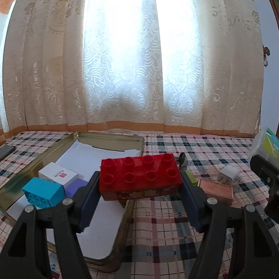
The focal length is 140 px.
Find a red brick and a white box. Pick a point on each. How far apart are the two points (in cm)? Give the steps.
Red brick: at (140, 176), depth ≈ 9.9 cm
White box: at (58, 176), depth ≈ 20.7 cm
Offset across the image ≈ 14.7 cm
Depth offset = 20.7 - 9.9 = 10.8 cm
Distance = sqrt(offset across the image^2 + depth offset^2) = sqrt(14.7^2 + 10.8^2) = 18.2 cm
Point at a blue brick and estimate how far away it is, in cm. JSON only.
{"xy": [43, 192], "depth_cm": 15.8}
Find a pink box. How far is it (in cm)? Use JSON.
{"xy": [216, 188], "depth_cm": 21.4}
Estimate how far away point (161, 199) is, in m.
0.217
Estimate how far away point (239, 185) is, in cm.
23.4
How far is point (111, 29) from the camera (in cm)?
36.0
